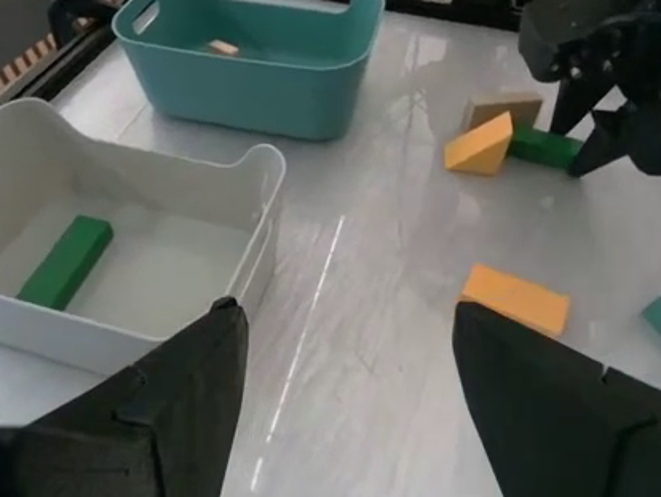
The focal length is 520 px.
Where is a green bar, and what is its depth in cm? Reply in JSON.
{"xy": [55, 282], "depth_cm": 33.9}
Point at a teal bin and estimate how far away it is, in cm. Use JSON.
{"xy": [278, 90], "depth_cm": 40.4}
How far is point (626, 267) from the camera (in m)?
0.376
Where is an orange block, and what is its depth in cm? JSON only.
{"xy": [516, 298], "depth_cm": 32.8}
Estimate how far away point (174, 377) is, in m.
0.070
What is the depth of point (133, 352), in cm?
26.3
